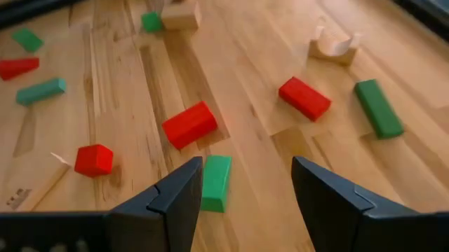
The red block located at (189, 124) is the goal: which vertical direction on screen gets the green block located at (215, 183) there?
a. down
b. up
b.
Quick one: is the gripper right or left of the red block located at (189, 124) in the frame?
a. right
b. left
a.
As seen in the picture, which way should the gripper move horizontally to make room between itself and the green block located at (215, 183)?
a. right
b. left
a.
